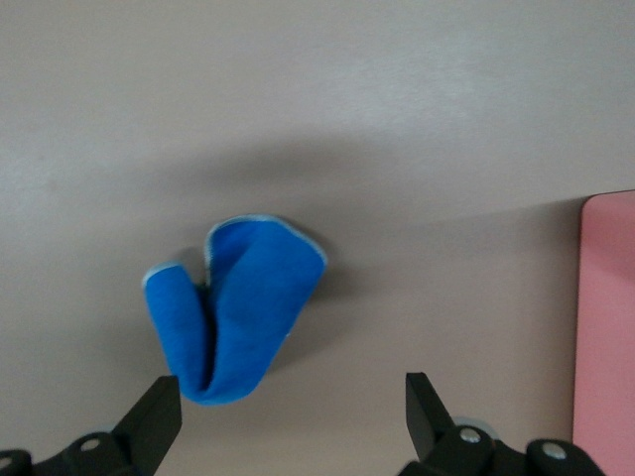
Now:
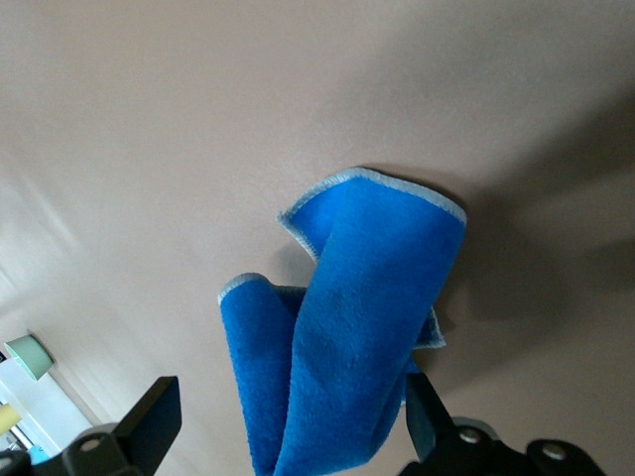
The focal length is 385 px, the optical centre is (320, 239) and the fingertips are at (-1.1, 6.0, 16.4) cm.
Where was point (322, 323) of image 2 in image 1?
[249, 302]
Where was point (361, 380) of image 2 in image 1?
[270, 338]
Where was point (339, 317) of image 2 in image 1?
[260, 300]
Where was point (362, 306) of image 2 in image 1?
[276, 297]
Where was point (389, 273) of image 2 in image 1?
[292, 281]
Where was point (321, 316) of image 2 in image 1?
[248, 298]
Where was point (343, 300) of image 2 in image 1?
[263, 292]
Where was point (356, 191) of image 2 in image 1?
[274, 230]
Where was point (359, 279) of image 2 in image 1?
[275, 281]
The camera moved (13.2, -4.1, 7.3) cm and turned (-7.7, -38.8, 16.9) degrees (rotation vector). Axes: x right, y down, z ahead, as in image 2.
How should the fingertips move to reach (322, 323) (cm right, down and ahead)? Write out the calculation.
Match in image 1: (249, 302)
Lens distortion: small
Corrected for the turn = (249, 302) rotated by (7.7, 38.8, -16.9) degrees = (540, 230)
Disparity in x = 540 - 322 = 218 px
Pixels from centre = 540 - 320 = 220 px
Depth = (focal length * move right - pixels from centre * move ahead) / disparity = (385 * 13.2 - 220 * 7.3) / 218 = (5082 - 1606) / 218 = 3476 / 218 = 15.9 cm
Right of the camera = (x - centre x) * depth / focal length = (322 - 320) * 15.9 / 385 = 0.1 cm
Down from the camera = (y - centre y) * depth / focal length = (323 - 239) * 15.9 / 385 = 3.5 cm
From the fingertips = (right, down, depth) - fingertips = (0.1, 3.5, 15.9) - (-1.1, 6.0, 16.4) = (1.2, -2.5, -0.5) cm
Would closing now pinch that exact spot? no
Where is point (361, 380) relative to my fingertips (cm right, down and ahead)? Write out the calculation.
Match in image 1: (270, 338)
Lens distortion: small
Corrected for the turn = (270, 338) rotated by (7.7, 38.8, -16.9) degrees = (579, 264)
Disparity in x = 579 - 361 = 218 px
Pixels from centre = 579 - 320 = 259 px
Depth = (focal length * move right - pixels from centre * move ahead) / disparity = (385 * 13.2 - 259 * 7.3) / 218 = (5082 - 1890.7) / 218 = 3191.3 / 218 = 14.6 cm
Right of the camera = (x - centre x) * depth / focal length = (361 - 320) * 14.6 / 385 = 1.6 cm
Down from the camera = (y - centre y) * depth / focal length = (380 - 239) * 14.6 / 385 = 5.3 cm
From the fingertips = (right, down, depth) - fingertips = (1.6, 5.3, 14.6) - (-1.1, 6.0, 16.4) = (2.7, -0.7, -1.8) cm
Would closing now pinch that exact spot? maybe
